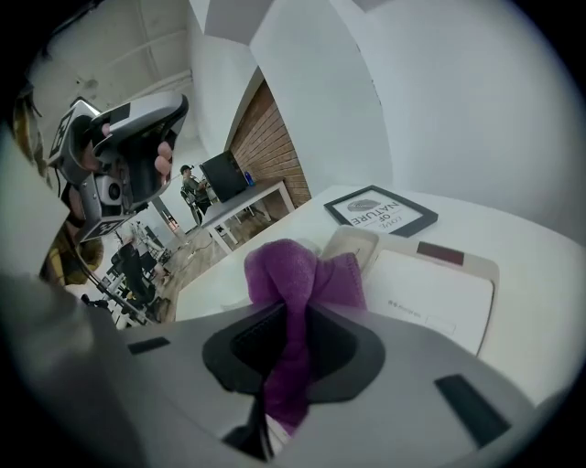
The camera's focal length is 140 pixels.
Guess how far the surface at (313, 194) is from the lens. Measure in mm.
668 millimetres
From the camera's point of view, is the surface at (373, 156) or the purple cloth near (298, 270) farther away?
The surface at (373, 156)
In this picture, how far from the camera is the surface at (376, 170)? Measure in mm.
330 millimetres
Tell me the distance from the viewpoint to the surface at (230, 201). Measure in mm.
1402 millimetres
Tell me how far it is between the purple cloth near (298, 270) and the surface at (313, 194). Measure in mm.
612 millimetres
